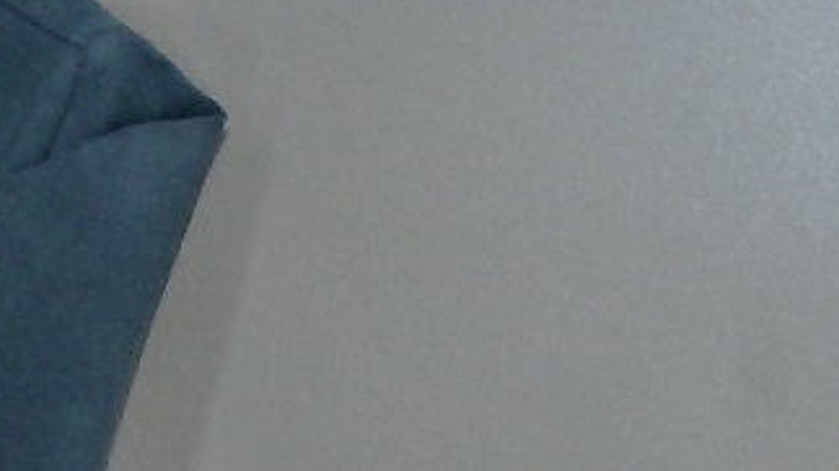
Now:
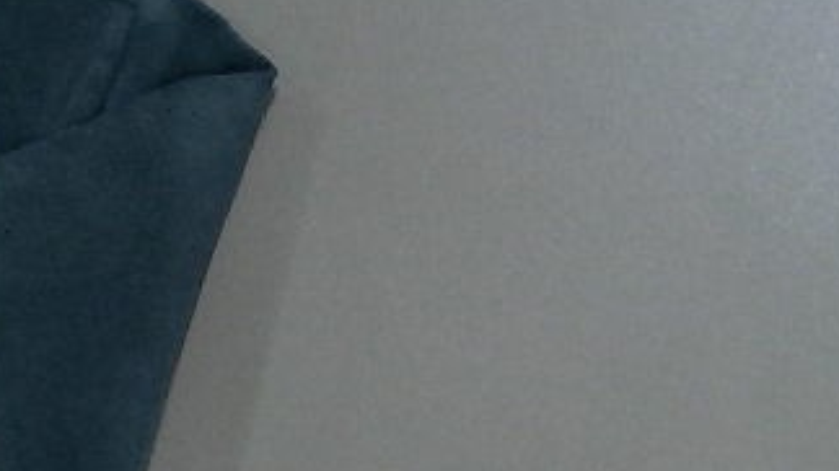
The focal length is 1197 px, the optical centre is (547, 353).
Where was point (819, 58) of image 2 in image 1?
[763, 97]
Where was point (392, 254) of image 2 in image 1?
[336, 295]
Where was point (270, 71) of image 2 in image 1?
[219, 115]
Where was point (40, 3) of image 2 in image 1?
out of view
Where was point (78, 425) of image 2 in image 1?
[22, 468]
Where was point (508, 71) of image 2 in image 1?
[453, 111]
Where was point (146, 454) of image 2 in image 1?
out of view
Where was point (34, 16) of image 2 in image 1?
out of view
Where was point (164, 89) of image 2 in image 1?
[108, 131]
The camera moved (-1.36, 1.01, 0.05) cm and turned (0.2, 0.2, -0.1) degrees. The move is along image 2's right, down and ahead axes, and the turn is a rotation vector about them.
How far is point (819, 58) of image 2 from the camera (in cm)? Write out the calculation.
Same point in image 1: (763, 97)
Lens distortion: small
Corrected for the turn = (763, 97) rotated by (-0.2, -0.2, 0.1) degrees = (759, 102)
Disparity in x = 759 − 819 = -60 px
Pixels from centre = 759 − 547 = 212 px
Depth = (focal length × move right − pixels from centre × move ahead) / disparity = (1197 × (-1.36) − 212 × 0.05) / (-60) = (-1627.92 − 10.6) / (-60) = -1638.52 / (-60) = 27.3 cm
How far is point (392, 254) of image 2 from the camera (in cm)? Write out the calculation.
Same point in image 1: (336, 295)
Lens distortion: small
Corrected for the turn = (336, 295) rotated by (-0.2, -0.2, 0.1) degrees = (332, 299)
Disparity in x = 332 − 392 = -60 px
Pixels from centre = 332 − 547 = -215 px
Depth = (focal length × move right − pixels from centre × move ahead) / disparity = (1197 × (-1.36) − (-215) × 0.05) / (-60) = (-1627.92 − (-10.75)) / (-60) = -1617.17 / (-60) = 27.0 cm
